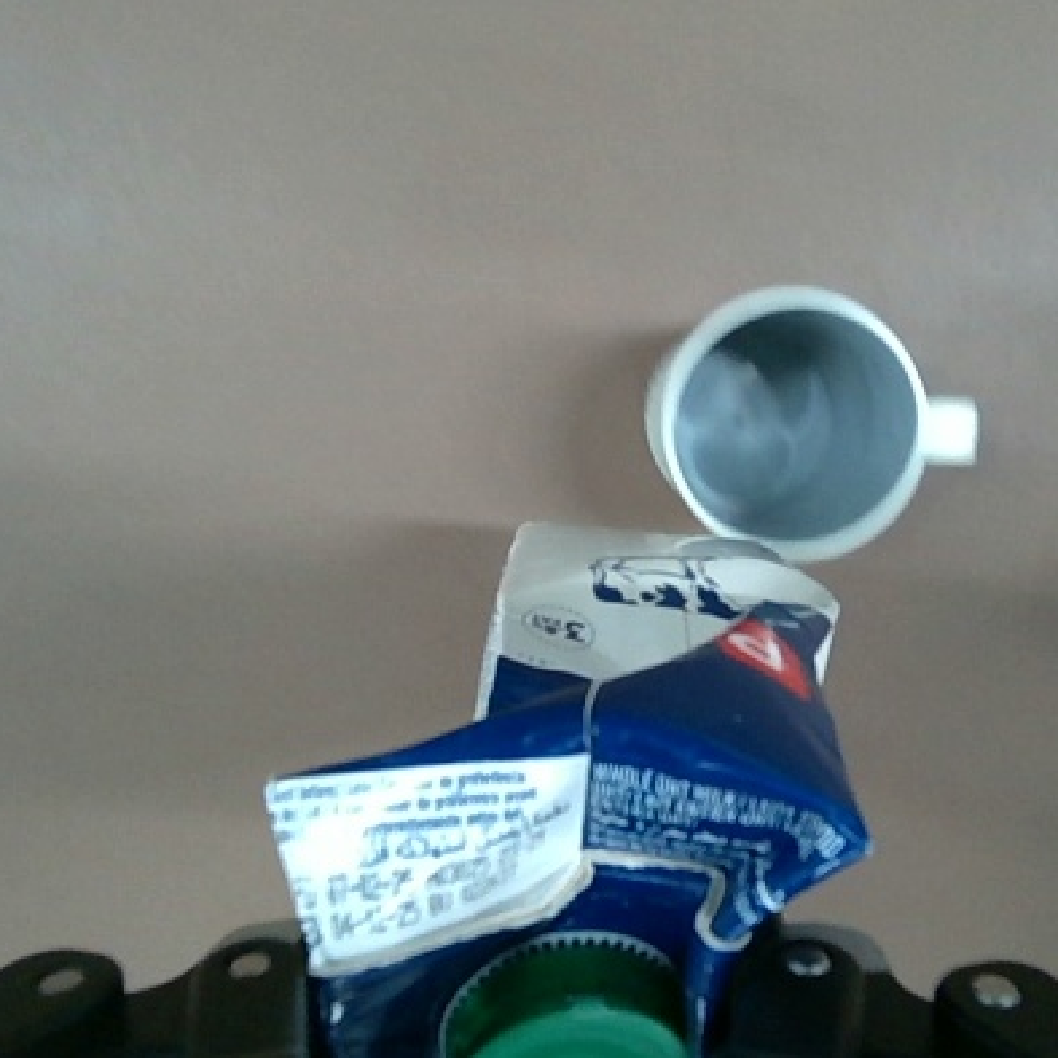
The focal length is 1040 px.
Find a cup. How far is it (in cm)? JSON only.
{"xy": [798, 428], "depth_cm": 40.9}
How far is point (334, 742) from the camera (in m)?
0.416
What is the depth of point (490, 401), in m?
0.401
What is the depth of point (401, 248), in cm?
39.1
